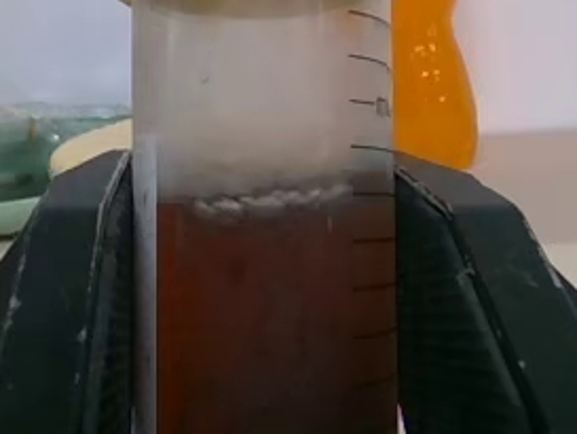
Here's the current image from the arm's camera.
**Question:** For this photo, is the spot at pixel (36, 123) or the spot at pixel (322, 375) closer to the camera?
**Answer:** The closer one is the spot at pixel (322, 375).

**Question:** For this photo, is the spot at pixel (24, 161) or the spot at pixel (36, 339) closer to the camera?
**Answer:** The closer one is the spot at pixel (36, 339).

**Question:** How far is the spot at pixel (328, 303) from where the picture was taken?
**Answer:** Approximately 8.2 centimetres.

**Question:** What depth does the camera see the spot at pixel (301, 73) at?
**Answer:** I'd say 8.0 centimetres.

